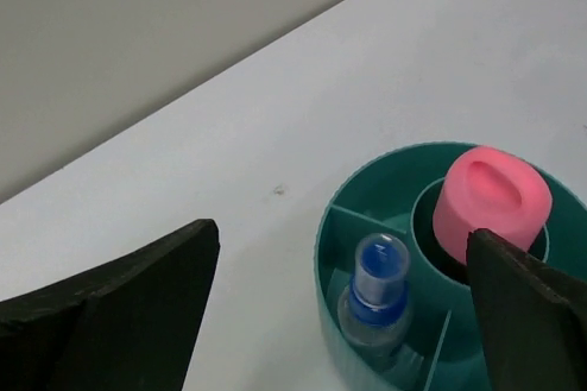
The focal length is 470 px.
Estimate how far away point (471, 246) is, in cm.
15.1
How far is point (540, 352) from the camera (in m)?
0.091
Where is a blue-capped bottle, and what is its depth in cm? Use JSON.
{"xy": [373, 304], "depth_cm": 20.3}
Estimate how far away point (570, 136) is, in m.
0.412
